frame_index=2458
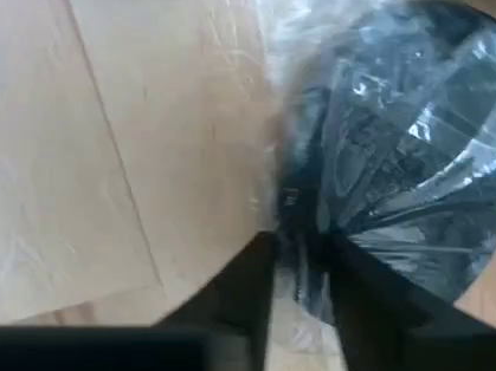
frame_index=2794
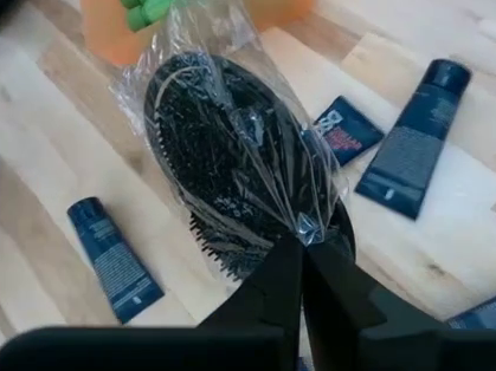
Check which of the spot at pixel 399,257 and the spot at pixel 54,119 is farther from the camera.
spot at pixel 54,119
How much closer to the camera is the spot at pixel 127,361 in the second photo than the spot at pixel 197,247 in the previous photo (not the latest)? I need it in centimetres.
7.2
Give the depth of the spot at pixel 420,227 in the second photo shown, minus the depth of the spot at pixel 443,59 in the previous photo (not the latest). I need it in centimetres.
15.7
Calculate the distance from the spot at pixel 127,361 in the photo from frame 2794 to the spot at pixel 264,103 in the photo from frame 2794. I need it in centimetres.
8.5
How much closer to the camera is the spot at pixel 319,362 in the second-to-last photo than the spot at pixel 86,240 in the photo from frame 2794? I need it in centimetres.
19.7
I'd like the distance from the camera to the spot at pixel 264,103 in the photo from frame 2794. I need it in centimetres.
10.9
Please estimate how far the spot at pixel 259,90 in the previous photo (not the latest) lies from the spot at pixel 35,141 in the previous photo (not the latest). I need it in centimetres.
5.6
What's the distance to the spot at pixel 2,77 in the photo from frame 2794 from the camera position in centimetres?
43.9
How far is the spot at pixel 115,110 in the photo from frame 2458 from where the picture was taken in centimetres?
9.4
